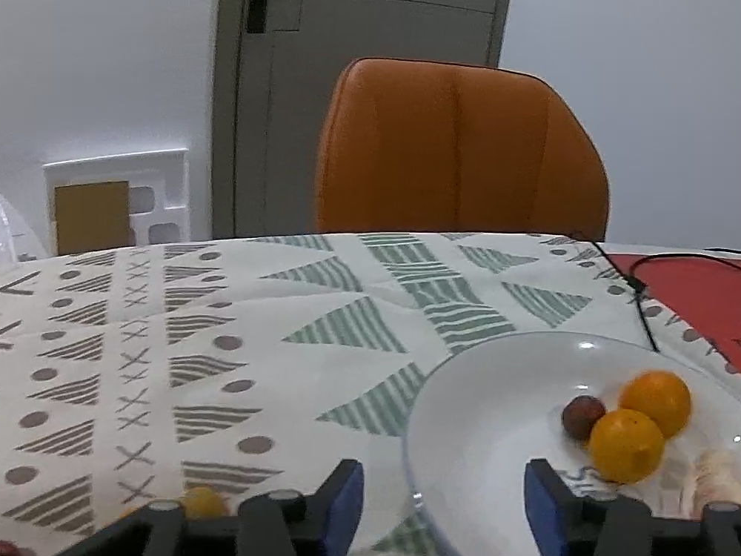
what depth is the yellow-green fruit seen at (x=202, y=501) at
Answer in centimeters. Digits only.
20.6
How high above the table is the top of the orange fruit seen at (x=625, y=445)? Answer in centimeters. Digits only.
3.6
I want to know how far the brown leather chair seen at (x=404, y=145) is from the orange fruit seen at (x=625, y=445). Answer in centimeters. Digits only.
58.1
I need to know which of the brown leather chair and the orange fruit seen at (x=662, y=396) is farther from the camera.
brown leather chair
